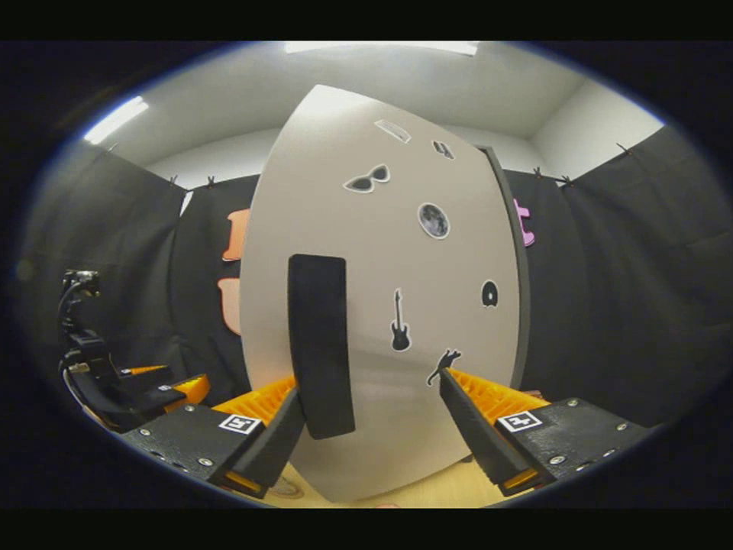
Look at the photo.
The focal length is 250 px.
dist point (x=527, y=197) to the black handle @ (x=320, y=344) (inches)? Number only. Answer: 44.8
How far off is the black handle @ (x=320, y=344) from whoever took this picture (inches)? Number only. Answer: 4.7
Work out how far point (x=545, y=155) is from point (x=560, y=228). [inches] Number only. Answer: 56.4
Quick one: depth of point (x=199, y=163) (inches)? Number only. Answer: 64.4
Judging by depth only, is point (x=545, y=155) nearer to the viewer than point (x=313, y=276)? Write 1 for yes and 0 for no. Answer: 0
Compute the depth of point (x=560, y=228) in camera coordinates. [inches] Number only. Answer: 31.8
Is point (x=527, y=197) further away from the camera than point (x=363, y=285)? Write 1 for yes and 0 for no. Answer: 1
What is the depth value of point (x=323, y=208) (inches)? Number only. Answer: 6.0
